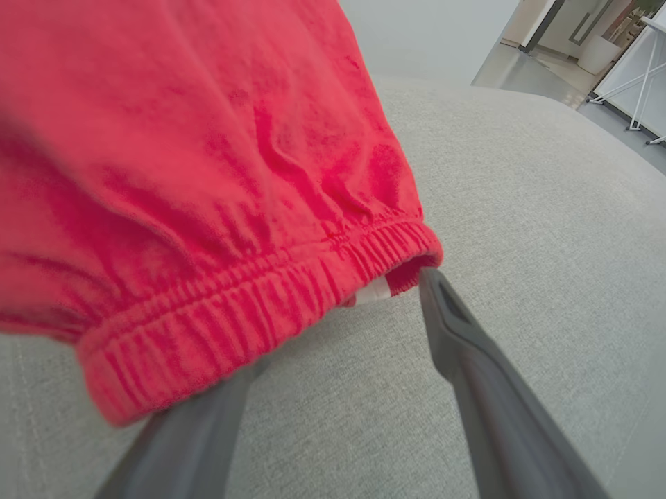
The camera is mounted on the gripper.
Q: Find the seat and give the pixel. If it isn't there, say none.
A: x=553, y=207
Q: From this vantage point, how far off is the spot at x=651, y=63 in metres?
A: 2.670 m
Q: Is the separation between the spot at x=14, y=401 and the camera under 0.3 m? (Y/N)
A: Y
